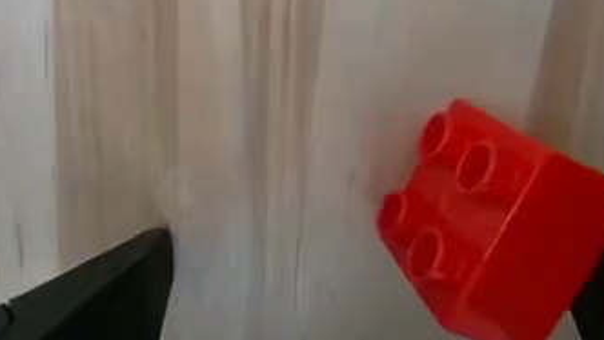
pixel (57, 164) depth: 9.3 cm
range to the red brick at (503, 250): 8.0 cm
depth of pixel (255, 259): 10.7 cm
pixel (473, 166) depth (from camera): 8.8 cm
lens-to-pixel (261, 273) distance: 10.8 cm
